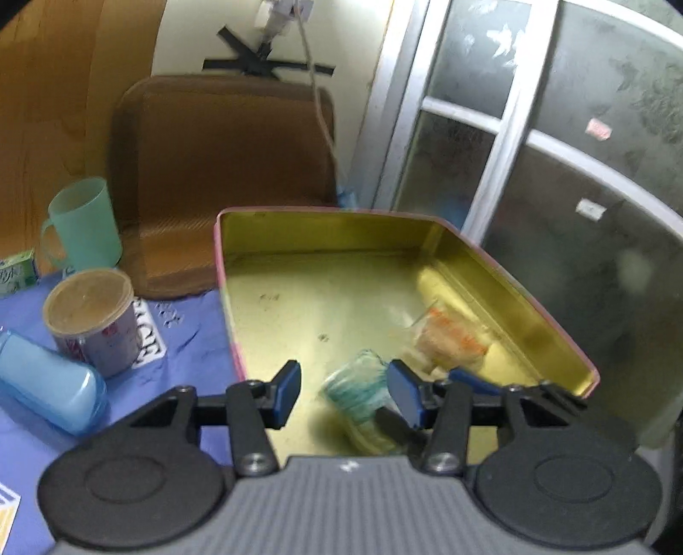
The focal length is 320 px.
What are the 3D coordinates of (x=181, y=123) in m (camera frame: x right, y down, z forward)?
(-0.222, -0.225, 0.337)

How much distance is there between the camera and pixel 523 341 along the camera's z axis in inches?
13.28

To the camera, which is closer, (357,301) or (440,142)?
(357,301)

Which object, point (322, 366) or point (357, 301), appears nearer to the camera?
point (322, 366)

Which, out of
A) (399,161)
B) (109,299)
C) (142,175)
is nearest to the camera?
(109,299)

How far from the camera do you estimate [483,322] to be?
0.379 metres

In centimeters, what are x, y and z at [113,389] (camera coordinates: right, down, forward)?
(-18.1, 7.5, 18.8)

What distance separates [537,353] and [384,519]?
1.142ft

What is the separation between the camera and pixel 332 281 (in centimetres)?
37.0

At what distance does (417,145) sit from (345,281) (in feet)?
1.209

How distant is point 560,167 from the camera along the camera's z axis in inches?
14.43

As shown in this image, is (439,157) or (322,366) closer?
(322,366)

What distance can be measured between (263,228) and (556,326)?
1.141 ft

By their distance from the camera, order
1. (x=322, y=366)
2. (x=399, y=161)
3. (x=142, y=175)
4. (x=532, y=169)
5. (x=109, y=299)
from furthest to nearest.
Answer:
(x=399, y=161), (x=532, y=169), (x=142, y=175), (x=322, y=366), (x=109, y=299)

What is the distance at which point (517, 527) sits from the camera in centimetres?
3.9

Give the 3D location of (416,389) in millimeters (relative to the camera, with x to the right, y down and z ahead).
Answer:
(23, 34, 106)

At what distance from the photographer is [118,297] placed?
0.657 ft

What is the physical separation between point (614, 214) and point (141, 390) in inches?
22.57

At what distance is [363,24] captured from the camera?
43.8 centimetres

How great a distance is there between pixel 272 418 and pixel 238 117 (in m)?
0.432

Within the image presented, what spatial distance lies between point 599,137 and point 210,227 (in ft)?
1.896

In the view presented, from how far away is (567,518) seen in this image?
37 millimetres

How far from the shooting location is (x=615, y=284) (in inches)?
13.51
